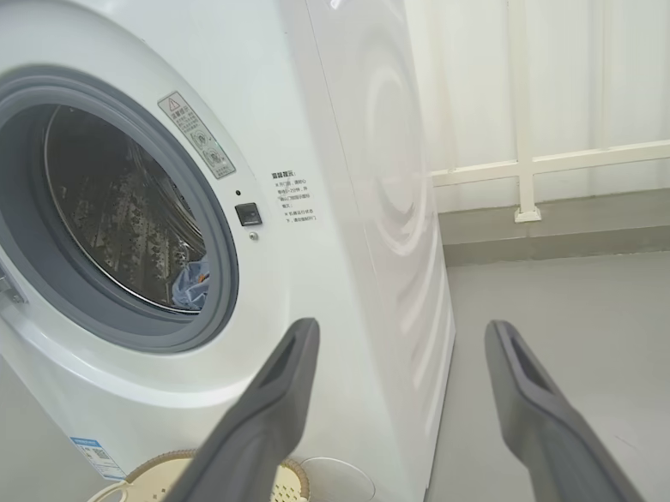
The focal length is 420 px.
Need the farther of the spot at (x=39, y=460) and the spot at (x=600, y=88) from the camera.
The spot at (x=600, y=88).

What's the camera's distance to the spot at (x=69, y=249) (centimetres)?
64.8 cm.

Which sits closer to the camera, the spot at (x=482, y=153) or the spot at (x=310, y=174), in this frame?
The spot at (x=310, y=174).

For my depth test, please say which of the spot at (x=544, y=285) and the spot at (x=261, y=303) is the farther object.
The spot at (x=544, y=285).

